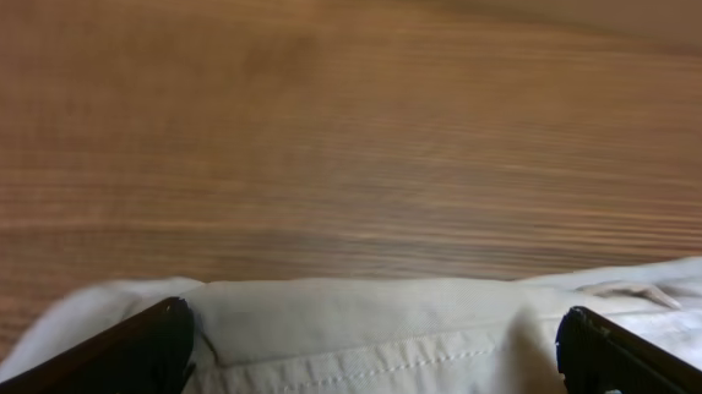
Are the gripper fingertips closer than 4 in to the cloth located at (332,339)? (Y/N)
Y
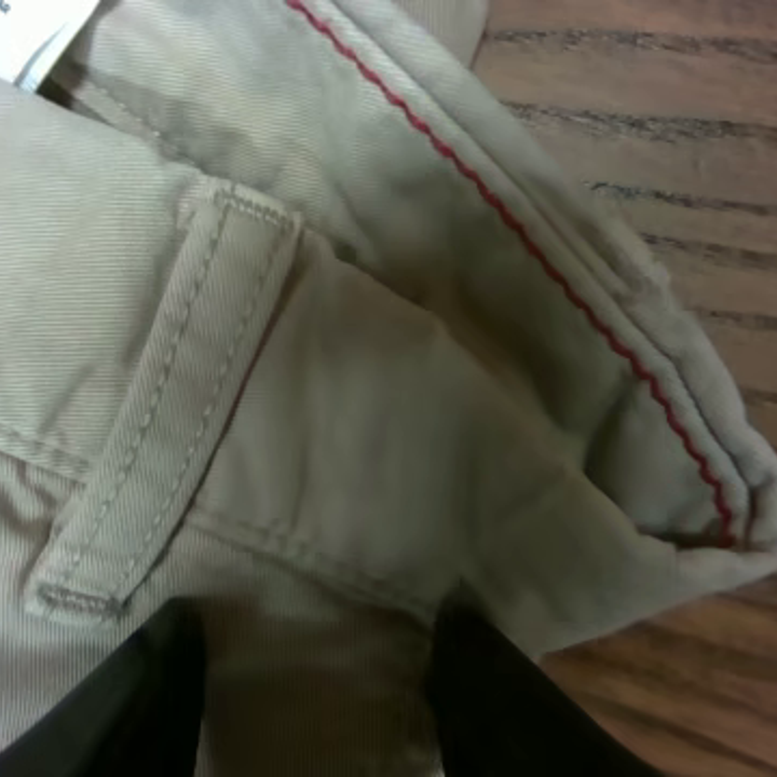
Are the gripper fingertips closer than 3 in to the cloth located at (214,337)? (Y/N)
Y
